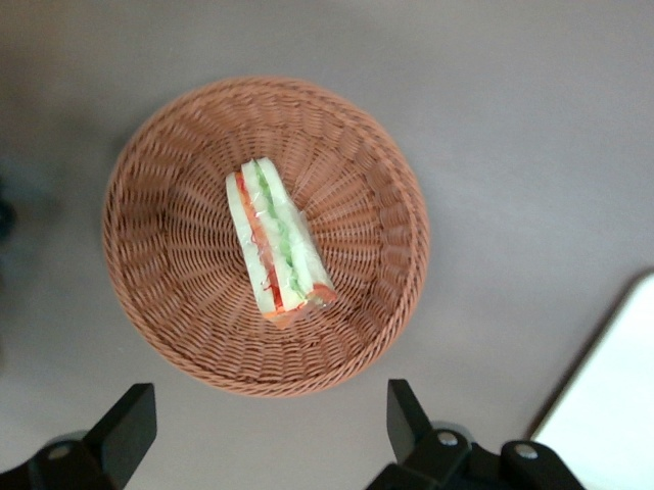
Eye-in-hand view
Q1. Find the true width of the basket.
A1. 11.5 inches, roughly.

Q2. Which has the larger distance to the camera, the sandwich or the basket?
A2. The basket.

